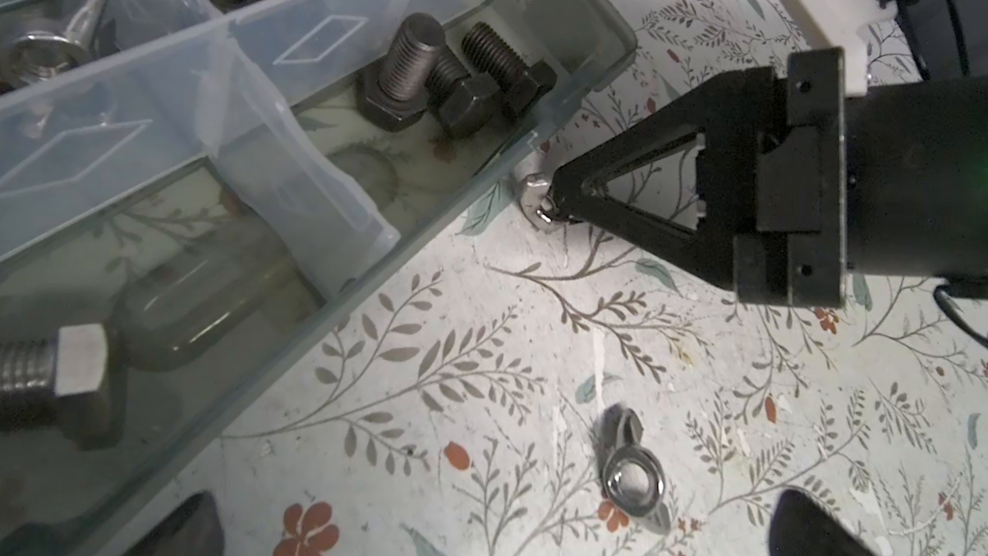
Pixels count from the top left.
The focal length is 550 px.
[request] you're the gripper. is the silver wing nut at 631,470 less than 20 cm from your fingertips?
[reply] Yes
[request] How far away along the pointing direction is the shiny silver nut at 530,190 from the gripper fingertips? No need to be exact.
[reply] 14 cm
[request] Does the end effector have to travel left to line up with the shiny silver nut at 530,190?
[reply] No
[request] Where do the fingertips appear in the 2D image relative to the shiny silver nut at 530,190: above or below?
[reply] Below
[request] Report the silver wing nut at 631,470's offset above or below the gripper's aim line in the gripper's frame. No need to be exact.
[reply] Down by 8 cm
